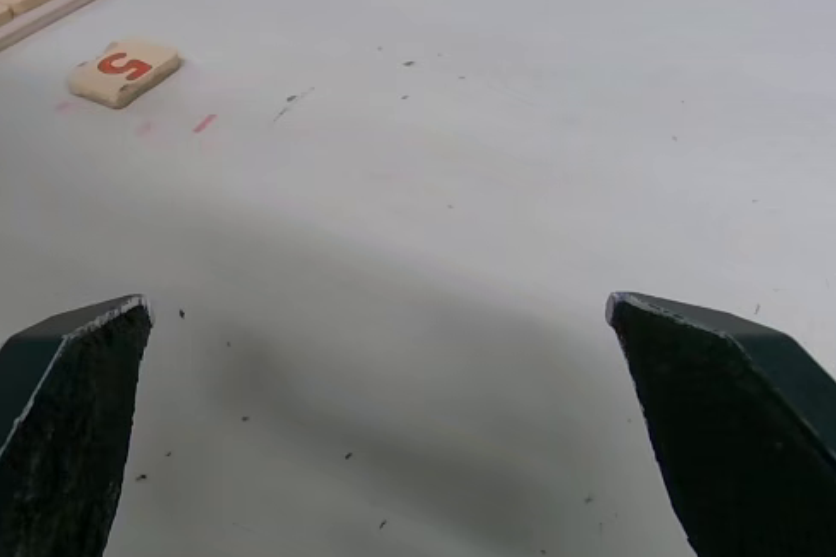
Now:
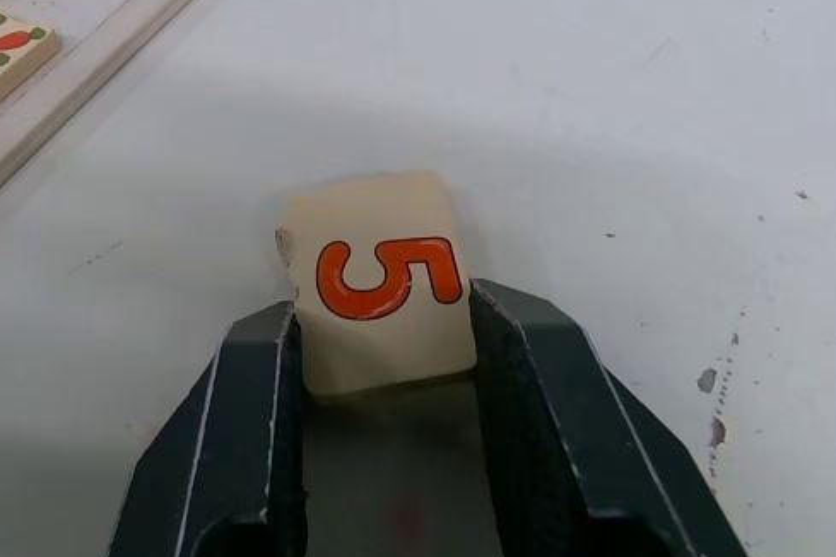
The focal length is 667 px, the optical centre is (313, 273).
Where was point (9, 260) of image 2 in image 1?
[20, 57]
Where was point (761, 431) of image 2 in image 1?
[298, 111]
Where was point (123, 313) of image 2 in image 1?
[61, 71]
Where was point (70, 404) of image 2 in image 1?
[31, 93]
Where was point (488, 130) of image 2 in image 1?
[245, 24]
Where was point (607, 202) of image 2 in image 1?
[283, 48]
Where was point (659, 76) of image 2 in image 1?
[340, 9]
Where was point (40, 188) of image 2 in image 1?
[40, 37]
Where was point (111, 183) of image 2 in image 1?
[70, 36]
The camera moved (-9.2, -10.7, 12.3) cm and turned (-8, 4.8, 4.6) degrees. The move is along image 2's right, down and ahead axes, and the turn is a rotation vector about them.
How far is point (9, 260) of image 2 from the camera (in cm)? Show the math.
Same point in image 1: (20, 57)
Lens distortion: small
With the camera's turn undone = (20, 57) rotated by (8, -4.8, -4.6) degrees = (-91, -34)
Shift in y = -34 - 260 = -294 px
Pixels from centre = -34 - 273 = -307 px
Depth = (focal length * move down - pixels from centre * move ahead) / shift = (667 * (-10.7) - (-307) * 12.3) / (-294) = (-7136.9 - (-3776.1)) / (-294) = -3360.8 / (-294) = 11.4 cm
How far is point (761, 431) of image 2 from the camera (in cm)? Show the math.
Same point in image 1: (298, 111)
Lens distortion: too large to triangulate
Estimated depth: about 9.2 cm
